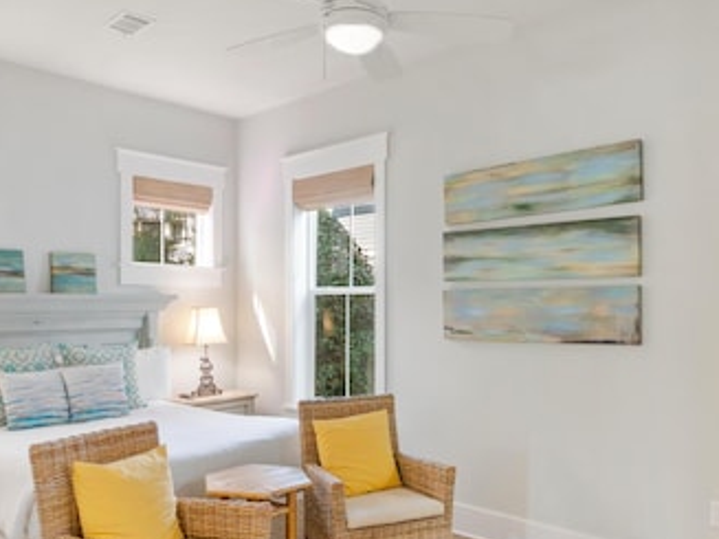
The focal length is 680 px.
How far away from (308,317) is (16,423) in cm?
207

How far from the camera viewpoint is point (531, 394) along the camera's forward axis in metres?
3.59

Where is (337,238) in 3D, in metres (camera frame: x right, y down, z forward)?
(-0.14, -0.21, 5.04)

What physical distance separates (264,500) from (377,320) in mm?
1878

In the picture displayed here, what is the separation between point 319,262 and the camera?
5167mm

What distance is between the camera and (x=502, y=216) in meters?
3.73

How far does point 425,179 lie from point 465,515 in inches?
80.1

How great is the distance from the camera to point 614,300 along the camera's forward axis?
3212mm

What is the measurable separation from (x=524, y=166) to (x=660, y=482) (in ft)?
5.77

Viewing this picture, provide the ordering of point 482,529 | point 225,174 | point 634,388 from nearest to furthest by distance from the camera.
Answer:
point 634,388, point 482,529, point 225,174

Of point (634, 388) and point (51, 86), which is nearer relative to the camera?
point (634, 388)

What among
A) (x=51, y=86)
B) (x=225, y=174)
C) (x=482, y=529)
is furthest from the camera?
(x=225, y=174)

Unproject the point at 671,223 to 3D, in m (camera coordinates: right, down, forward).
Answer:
(1.46, -0.21, 3.05)

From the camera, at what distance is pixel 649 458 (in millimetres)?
3071

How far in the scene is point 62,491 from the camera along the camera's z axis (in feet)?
7.93

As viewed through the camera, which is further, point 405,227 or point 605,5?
point 405,227

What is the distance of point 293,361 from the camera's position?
5127 millimetres

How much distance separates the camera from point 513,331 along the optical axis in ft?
12.0

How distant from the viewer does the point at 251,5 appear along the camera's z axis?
3689mm

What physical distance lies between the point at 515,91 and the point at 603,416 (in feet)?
5.96

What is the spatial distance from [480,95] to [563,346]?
1.52m

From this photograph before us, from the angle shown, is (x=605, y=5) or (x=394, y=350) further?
(x=394, y=350)

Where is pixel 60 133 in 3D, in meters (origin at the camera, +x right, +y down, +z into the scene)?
(-1.95, -0.88, 4.86)
